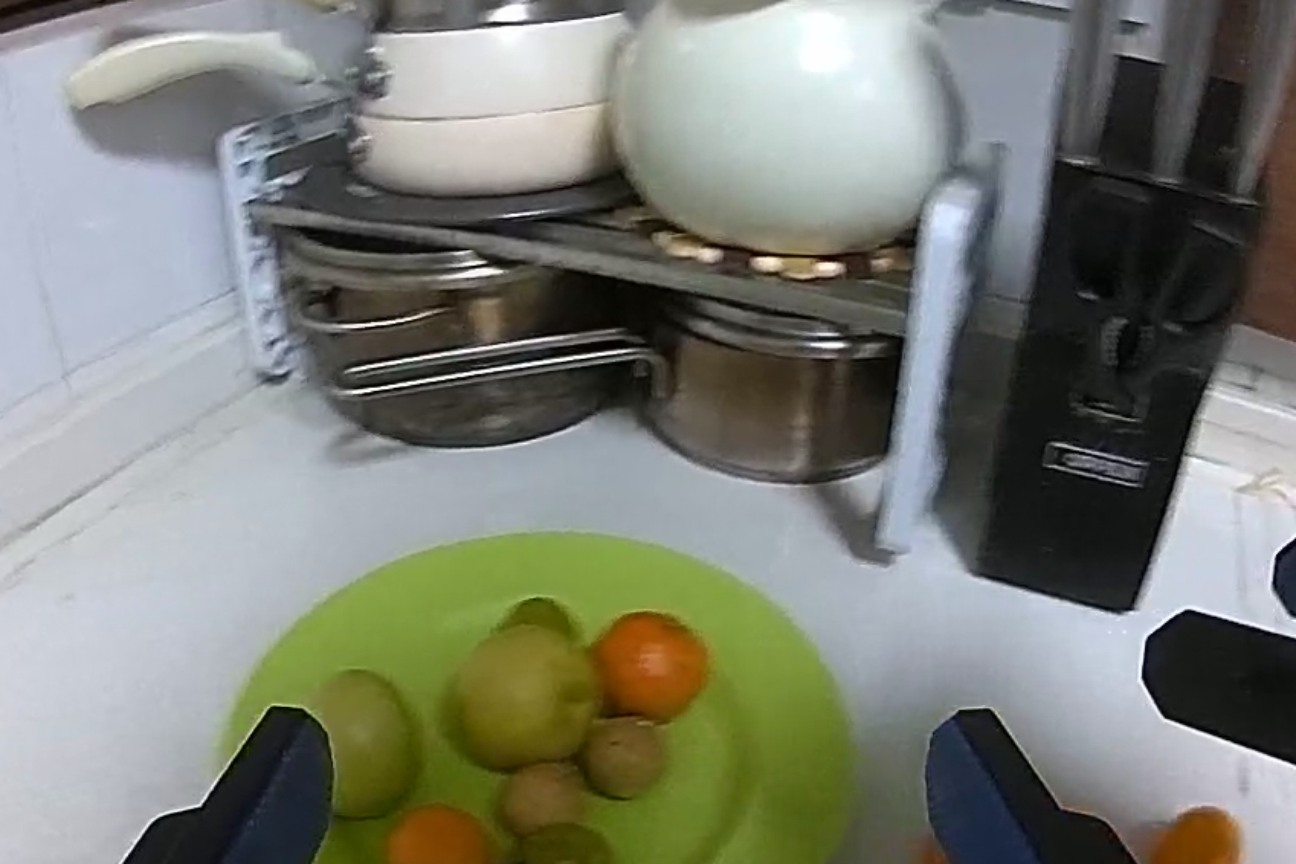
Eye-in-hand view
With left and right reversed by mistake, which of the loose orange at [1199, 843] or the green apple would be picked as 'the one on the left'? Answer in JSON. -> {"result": "the loose orange"}
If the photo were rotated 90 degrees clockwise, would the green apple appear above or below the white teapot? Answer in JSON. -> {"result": "above"}
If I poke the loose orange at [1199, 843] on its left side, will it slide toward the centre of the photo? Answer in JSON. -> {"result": "no"}
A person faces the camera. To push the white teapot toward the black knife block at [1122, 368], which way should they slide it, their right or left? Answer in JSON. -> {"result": "left"}
